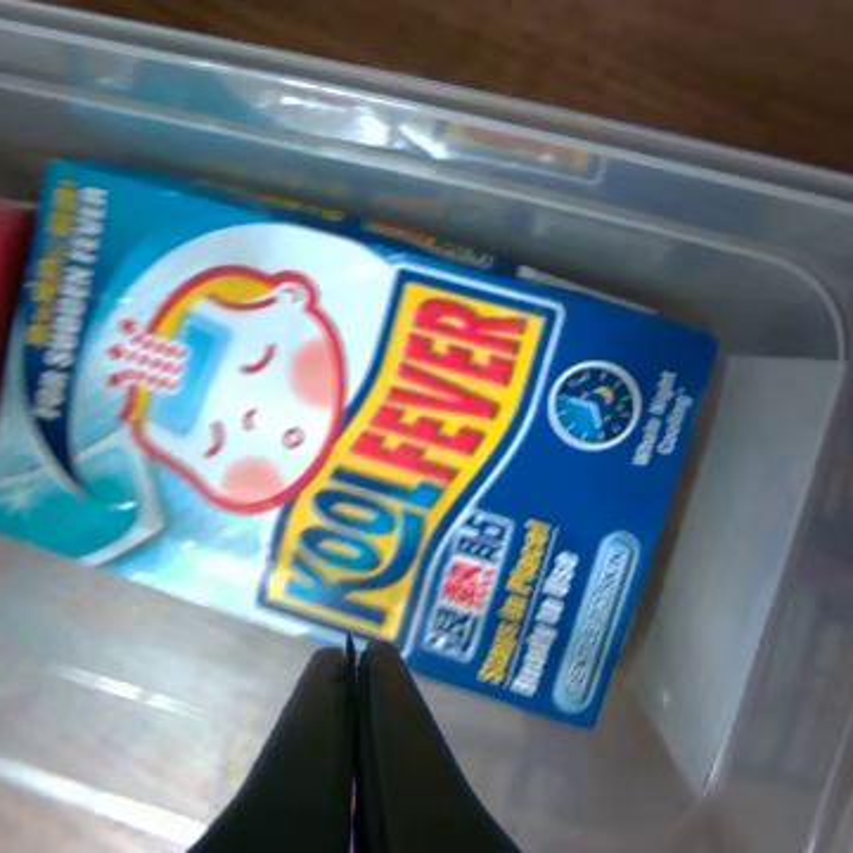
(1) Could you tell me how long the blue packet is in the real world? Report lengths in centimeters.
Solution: 17 cm
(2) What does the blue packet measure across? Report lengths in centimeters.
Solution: 10 cm
